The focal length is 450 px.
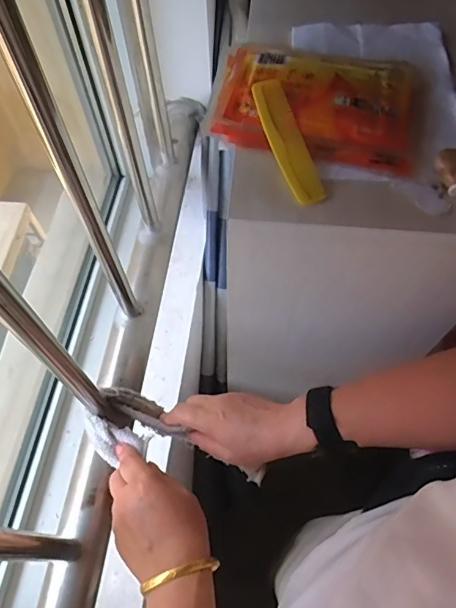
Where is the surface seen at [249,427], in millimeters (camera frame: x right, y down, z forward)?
(21, 117, 428)

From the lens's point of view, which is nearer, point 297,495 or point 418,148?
point 418,148

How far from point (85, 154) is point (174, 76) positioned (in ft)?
0.69

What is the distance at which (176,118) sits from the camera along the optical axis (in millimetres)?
681

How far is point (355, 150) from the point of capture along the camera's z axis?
37.1 centimetres

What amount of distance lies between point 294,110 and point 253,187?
0.08m

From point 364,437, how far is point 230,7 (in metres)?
0.58

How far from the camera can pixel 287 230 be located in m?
0.36

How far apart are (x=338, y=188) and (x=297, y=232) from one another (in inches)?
1.95

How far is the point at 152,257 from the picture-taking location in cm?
56.8

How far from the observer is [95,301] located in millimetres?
654

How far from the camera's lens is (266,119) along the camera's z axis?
14.78 inches

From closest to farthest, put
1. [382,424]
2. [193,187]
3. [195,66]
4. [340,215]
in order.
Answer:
1. [340,215]
2. [382,424]
3. [195,66]
4. [193,187]

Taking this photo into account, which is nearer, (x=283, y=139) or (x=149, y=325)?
(x=283, y=139)

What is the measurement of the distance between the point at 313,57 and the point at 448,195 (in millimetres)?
185

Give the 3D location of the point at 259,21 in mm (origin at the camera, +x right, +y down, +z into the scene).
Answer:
(33, -297, 475)

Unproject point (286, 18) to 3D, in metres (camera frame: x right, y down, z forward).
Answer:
(0.060, -0.295, 0.469)

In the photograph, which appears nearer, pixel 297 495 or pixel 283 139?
pixel 283 139

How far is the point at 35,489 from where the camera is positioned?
0.53 meters

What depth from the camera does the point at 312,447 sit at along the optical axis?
410 millimetres

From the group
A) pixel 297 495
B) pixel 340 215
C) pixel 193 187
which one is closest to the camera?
pixel 340 215

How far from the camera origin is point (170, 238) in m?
0.59

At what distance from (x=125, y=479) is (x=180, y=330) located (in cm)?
30.3
